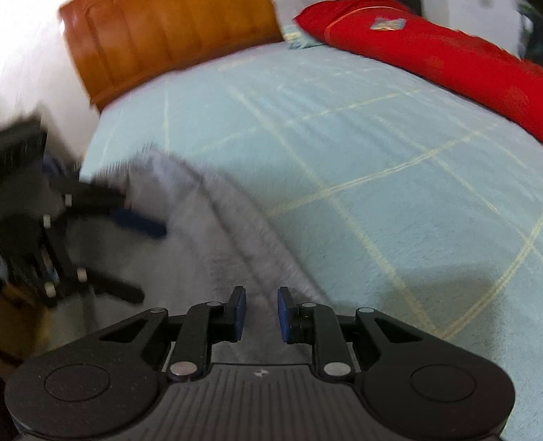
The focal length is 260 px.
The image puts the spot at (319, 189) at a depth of twenty-four centimetres.
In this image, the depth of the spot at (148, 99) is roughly sixty-two centimetres.
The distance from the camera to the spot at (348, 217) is twenty-one centimetres.
